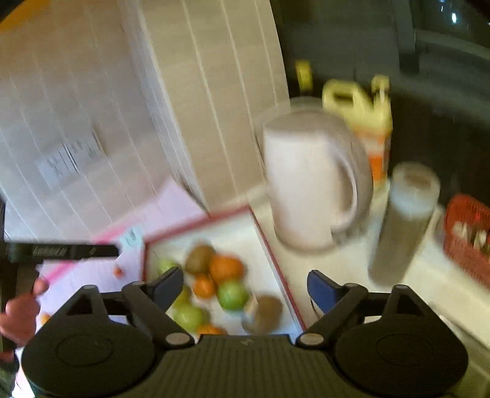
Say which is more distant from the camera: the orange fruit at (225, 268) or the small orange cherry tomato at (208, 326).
The orange fruit
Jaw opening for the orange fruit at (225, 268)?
Approximately 54mm
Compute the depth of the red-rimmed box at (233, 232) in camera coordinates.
Approximately 461mm
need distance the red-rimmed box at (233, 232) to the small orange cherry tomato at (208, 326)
Approximately 207mm
